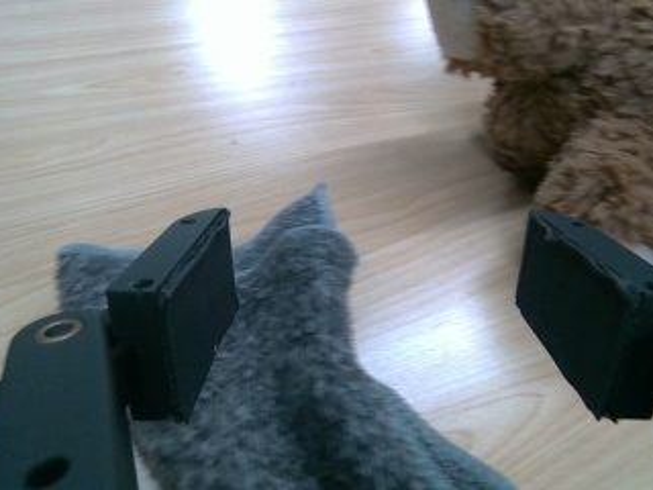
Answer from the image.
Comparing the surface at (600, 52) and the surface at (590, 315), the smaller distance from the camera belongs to the surface at (590, 315).
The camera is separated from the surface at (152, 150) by 27.9 centimeters.
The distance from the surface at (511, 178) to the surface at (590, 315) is 22.4 centimeters.
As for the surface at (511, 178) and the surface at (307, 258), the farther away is the surface at (511, 178).
